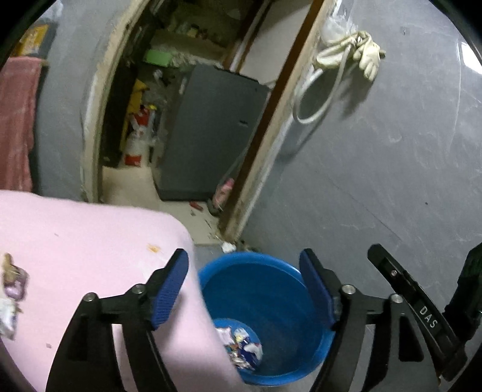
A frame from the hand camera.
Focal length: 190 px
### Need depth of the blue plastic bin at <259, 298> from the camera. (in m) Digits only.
0.417

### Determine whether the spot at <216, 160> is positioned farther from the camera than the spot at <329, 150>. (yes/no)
yes

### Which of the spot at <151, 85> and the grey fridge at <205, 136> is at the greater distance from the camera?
spot at <151, 85>

